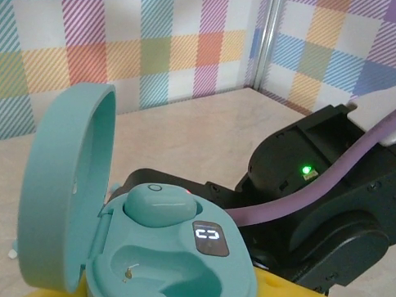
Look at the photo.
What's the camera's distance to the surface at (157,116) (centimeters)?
78.9 centimeters
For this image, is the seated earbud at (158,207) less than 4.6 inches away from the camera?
yep
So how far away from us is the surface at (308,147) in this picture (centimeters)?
18.7 centimeters
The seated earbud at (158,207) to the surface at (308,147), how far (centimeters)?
12.5 centimeters
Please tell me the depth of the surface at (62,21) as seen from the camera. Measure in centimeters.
61.6 centimeters
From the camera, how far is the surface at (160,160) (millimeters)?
628 millimeters
